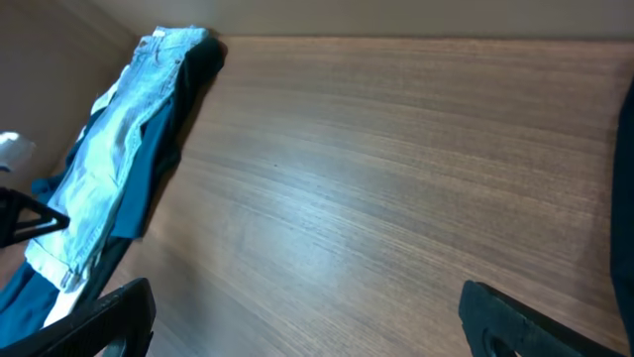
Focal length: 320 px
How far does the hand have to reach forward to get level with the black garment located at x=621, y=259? 10.7 cm.
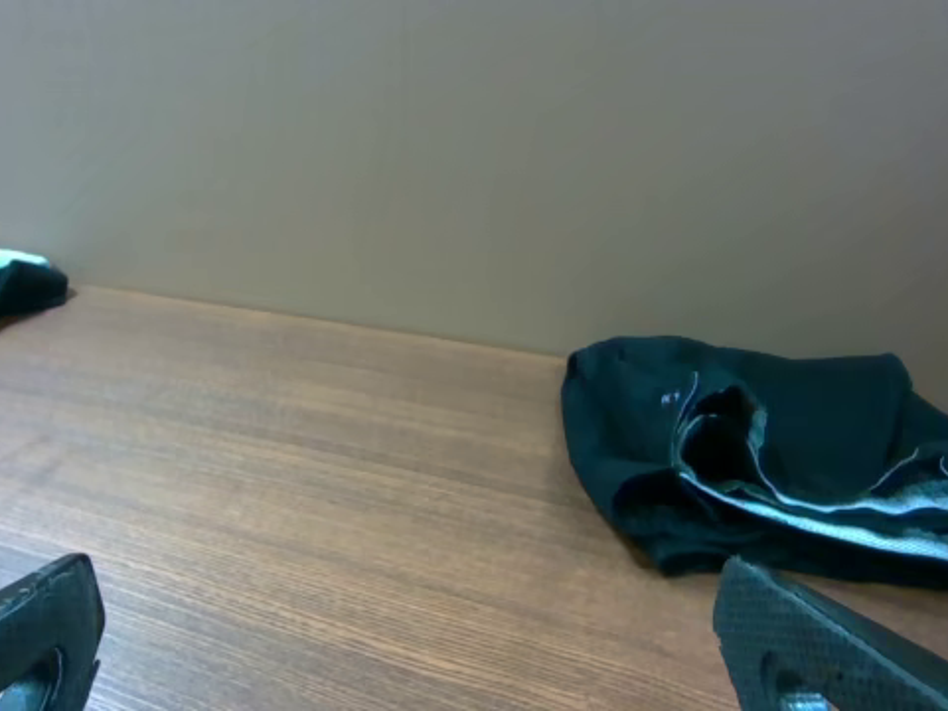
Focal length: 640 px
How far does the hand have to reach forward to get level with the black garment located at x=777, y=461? 27.7 cm.
